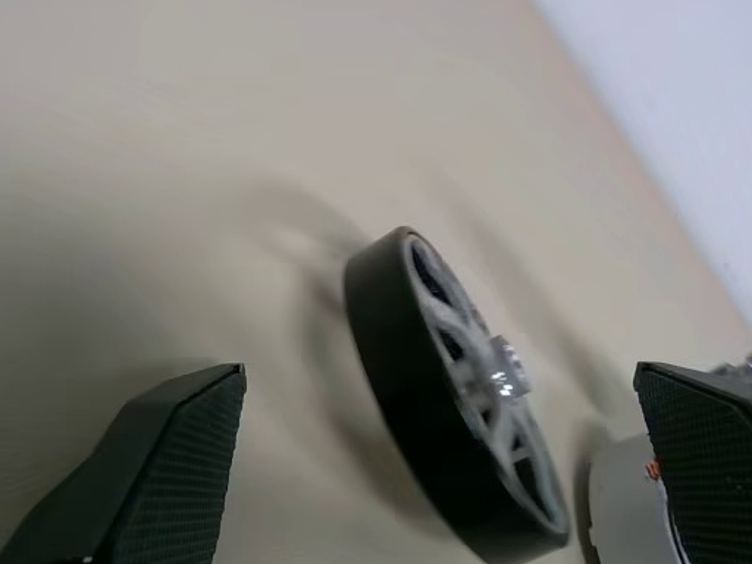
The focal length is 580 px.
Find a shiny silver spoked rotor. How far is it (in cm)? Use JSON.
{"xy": [463, 401], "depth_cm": 10.7}
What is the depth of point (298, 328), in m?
0.139
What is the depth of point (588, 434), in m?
0.239
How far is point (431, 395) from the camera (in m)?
0.107
